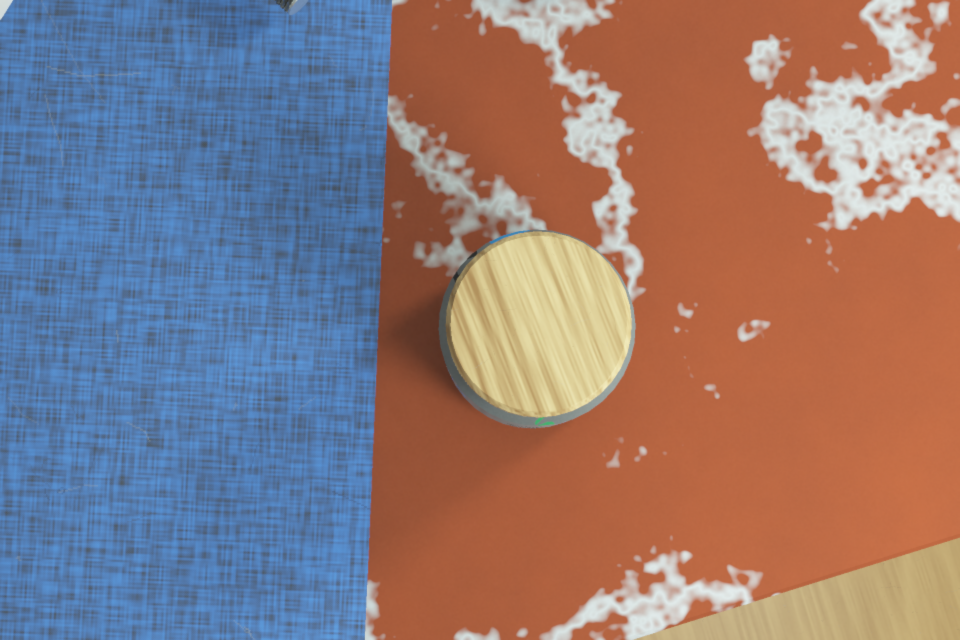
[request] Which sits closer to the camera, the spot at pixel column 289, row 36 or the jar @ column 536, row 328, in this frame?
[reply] The jar @ column 536, row 328
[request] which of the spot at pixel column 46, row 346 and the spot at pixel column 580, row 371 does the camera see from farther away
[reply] The spot at pixel column 46, row 346
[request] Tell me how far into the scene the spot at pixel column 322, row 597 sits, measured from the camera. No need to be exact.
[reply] 74cm
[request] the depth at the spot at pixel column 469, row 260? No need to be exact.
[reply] 67cm
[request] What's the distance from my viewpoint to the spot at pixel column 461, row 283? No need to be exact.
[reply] 65cm
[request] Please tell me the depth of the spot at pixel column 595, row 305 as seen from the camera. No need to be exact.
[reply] 65cm
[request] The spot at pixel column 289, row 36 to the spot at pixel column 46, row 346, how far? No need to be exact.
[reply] 18cm
